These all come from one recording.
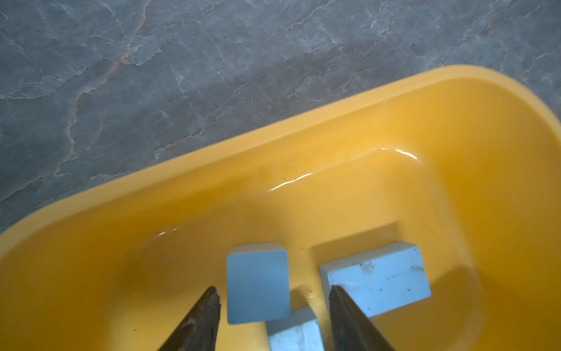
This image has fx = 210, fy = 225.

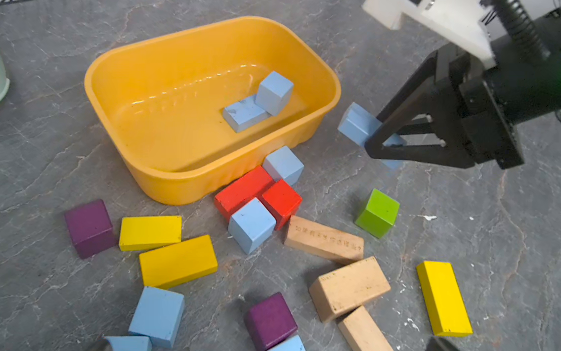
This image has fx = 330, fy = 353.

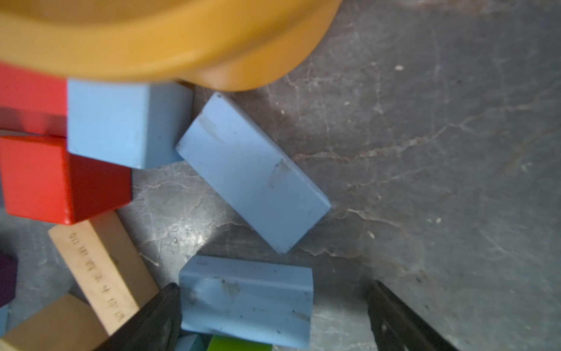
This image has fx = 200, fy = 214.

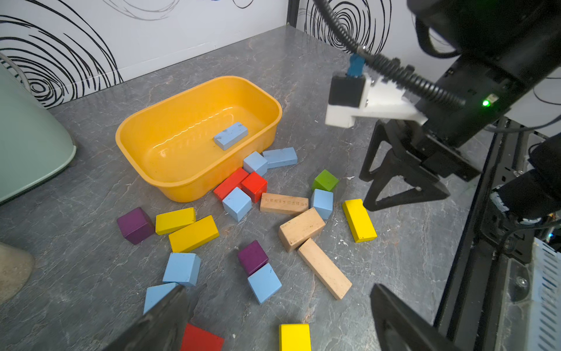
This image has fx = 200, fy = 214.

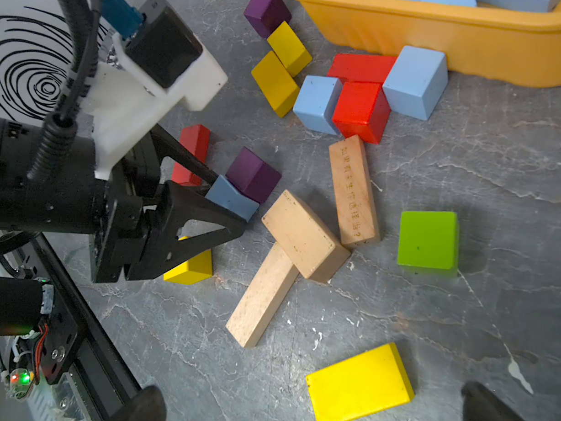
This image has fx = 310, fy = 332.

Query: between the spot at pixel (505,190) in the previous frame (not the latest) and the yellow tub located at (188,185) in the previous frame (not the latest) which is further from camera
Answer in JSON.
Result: {"result": "spot at pixel (505,190) in the previous frame (not the latest)"}
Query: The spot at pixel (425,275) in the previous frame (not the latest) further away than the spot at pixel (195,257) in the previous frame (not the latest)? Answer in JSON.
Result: {"result": true}
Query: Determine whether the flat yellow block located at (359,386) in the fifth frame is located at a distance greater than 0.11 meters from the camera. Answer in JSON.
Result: {"result": true}
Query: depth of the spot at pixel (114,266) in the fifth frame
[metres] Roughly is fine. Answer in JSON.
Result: {"result_m": 0.20}
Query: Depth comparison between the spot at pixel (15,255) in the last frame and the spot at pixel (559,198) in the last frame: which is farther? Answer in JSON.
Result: {"result": "spot at pixel (15,255) in the last frame"}
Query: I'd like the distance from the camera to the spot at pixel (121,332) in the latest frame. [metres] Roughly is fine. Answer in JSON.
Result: {"result_m": 0.34}
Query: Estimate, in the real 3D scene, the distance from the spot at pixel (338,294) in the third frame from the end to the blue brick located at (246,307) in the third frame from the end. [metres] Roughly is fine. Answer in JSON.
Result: {"result_m": 0.04}
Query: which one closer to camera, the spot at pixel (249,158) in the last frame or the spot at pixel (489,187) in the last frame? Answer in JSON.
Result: {"result": "spot at pixel (489,187) in the last frame"}
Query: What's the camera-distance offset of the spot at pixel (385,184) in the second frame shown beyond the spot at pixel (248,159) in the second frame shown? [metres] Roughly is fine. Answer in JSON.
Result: {"result_m": 0.08}
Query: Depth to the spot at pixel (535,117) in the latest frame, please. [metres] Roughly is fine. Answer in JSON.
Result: {"result_m": 0.17}
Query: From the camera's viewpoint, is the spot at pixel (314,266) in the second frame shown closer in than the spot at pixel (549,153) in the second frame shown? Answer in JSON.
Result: {"result": true}
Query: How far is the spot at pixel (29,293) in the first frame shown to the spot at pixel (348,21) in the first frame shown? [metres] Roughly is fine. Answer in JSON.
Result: {"result_m": 0.24}
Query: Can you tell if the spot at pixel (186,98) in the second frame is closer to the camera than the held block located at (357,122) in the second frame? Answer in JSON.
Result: {"result": false}
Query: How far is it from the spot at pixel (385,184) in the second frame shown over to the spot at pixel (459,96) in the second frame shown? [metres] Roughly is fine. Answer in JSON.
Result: {"result_m": 0.18}
